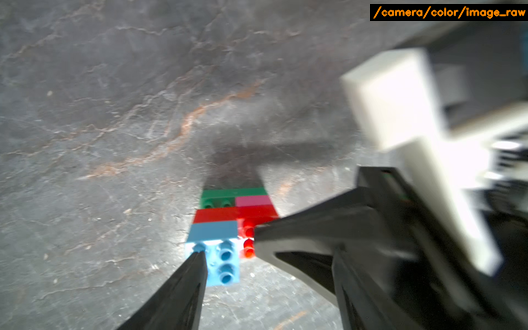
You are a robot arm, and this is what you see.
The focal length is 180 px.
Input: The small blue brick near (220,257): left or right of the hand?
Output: left
